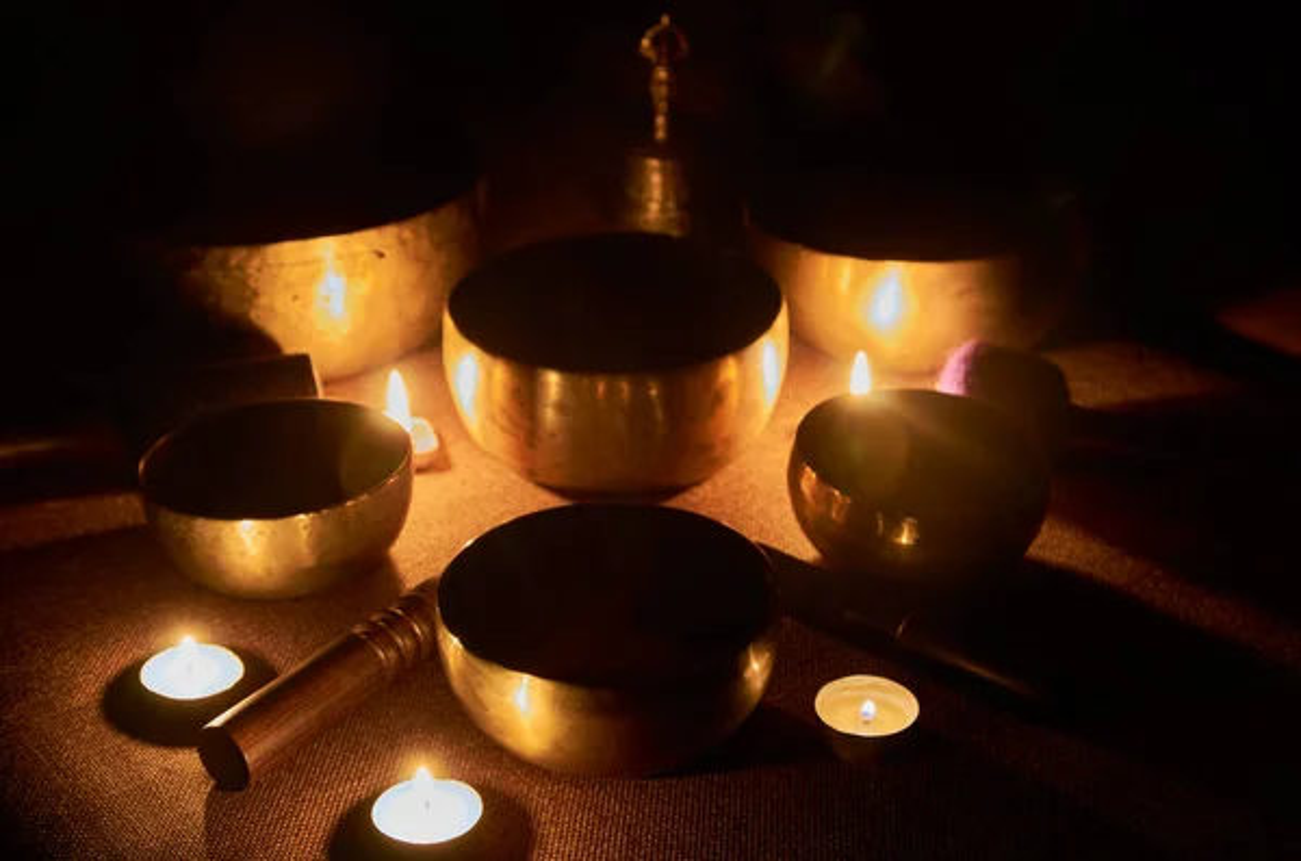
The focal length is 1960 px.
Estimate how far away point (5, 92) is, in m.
1.03
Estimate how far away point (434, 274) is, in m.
0.94
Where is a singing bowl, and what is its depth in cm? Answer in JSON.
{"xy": [324, 254], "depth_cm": 89.0}
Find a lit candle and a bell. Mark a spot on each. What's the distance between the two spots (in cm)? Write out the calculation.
Lit candle: at (428, 810), depth ≈ 67.0 cm
Bell: at (658, 155), depth ≈ 97.9 cm
Offset in the image plane ≈ 27.9 cm
Depth offset = 97.9 − 67.0 = 30.9 cm
Distance = √(offset in the image plane² + depth offset²) = √(27.9² + 30.9²) = 41.6 cm
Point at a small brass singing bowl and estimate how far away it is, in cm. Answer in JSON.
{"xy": [608, 634], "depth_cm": 73.5}
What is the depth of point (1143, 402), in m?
0.94
